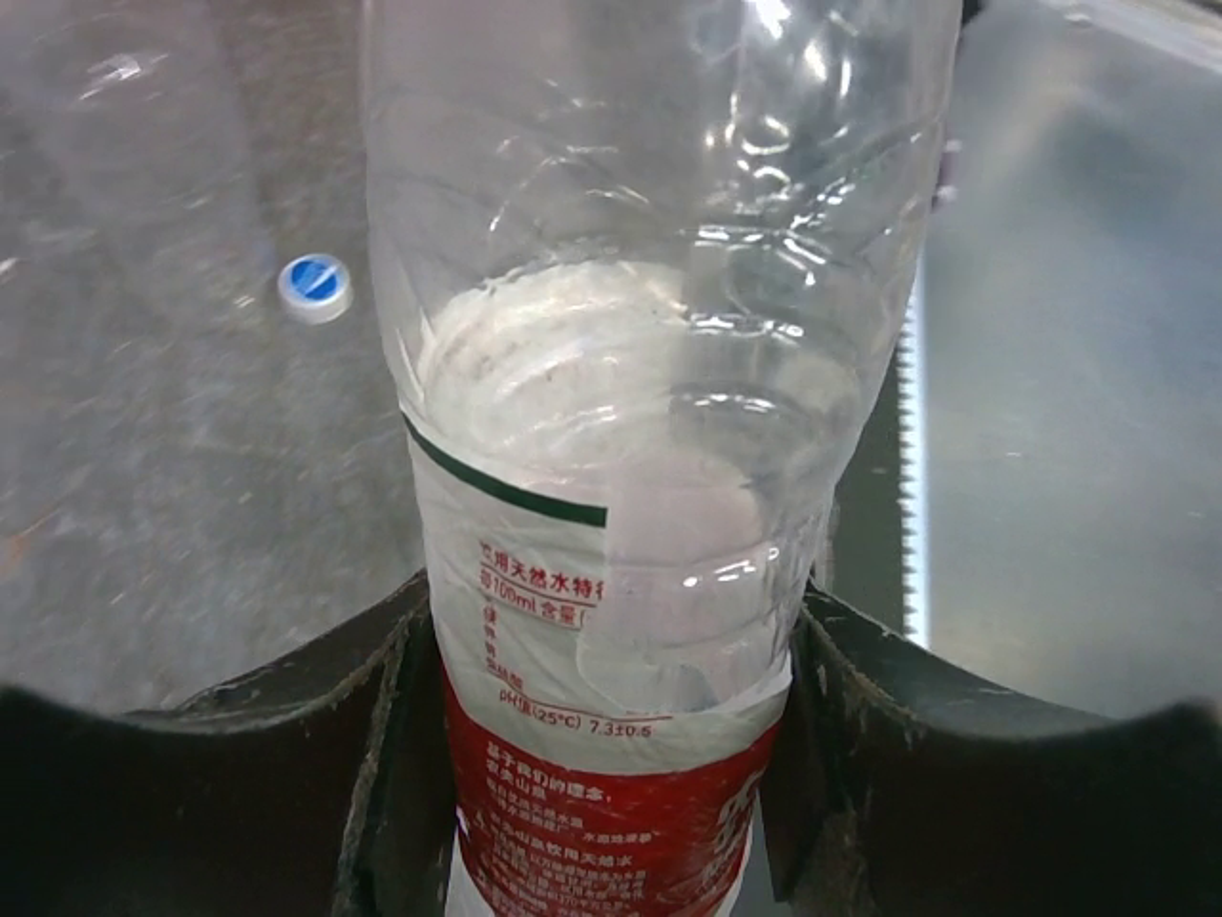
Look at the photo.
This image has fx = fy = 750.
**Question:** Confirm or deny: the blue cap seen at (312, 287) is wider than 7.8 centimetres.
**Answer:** Nope

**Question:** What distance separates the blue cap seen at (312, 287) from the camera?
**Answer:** Looks like 36.3 centimetres.

